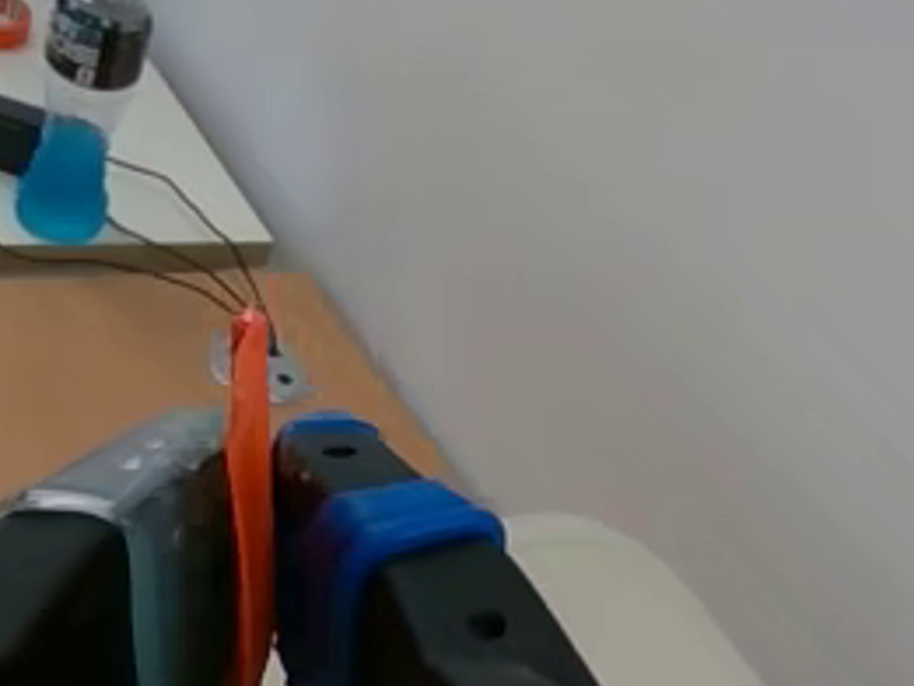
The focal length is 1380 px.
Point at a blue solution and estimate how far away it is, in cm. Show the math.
Location: (64, 187)
Endpoints: (63, 120), (63, 243)
Size in the image = 243 - 120 = 123 px
Actual size ≈ 9.0 cm
Distance = focal length · actual size / size in the image = 1380 · 9.0 / 123 = 101.0 cm
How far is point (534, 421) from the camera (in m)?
0.918
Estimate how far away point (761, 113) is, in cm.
73.4
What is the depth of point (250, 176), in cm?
117.9
